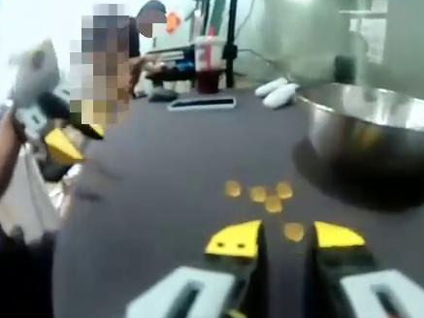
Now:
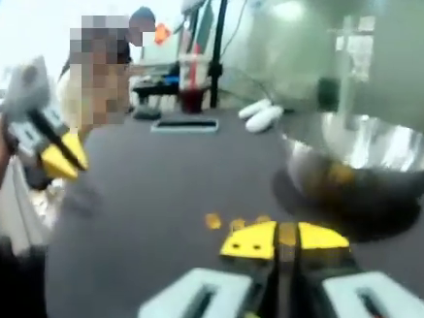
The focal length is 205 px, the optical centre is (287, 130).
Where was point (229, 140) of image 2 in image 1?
[248, 115]
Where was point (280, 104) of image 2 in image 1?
[297, 82]
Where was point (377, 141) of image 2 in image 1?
[397, 111]
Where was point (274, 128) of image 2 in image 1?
[292, 103]
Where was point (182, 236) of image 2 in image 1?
[202, 204]
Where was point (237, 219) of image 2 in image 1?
[257, 187]
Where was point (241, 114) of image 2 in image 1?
[257, 92]
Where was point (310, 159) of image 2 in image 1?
[333, 122]
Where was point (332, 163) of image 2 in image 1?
[356, 123]
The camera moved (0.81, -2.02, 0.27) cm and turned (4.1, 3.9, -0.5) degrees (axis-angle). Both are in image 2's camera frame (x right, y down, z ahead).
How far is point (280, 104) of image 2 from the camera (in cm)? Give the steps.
Match in image 1: (297, 82)
Lens distortion: small
With the camera's turn undone = (297, 82) rotated by (-4.1, -3.9, 0.5) degrees = (283, 97)
Parallax in y = 97 - 104 = -7 px, too small to triangulate
Depth ≈ 94.0 cm
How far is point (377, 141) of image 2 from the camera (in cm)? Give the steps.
Match in image 1: (397, 111)
Lens distortion: too large to triangulate
Depth ≈ 27.9 cm
